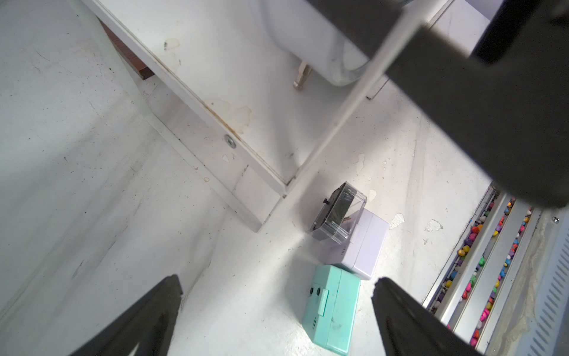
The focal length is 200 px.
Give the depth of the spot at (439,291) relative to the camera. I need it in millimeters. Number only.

261

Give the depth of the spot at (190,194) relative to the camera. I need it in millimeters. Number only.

242

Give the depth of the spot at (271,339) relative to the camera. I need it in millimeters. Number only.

209

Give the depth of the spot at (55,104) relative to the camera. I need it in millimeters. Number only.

249

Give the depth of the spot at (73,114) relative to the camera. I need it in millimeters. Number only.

249

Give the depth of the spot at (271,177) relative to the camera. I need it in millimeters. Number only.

94

